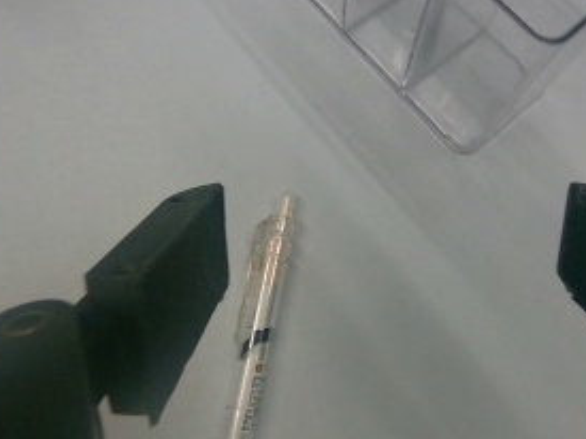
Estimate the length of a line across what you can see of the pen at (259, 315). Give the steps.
Actual size ~ 1.4 cm
Edge pixels: (239, 312), (275, 319)
Size in pixels = sqrt((275 - 239)**2 + (319 - 312)**2) = 37 px
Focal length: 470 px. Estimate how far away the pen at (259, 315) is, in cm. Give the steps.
Depth = focal length * actual size / size in pixels = 470 * 1.4 / 37 = 17.8 cm
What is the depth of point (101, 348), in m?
0.065
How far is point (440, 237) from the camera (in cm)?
19.7
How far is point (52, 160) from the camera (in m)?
0.199
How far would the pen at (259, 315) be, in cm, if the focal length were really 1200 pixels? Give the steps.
Depth = focal length * actual size / size in pixels = 1200 * 1.4 / 37 = 45.4 cm
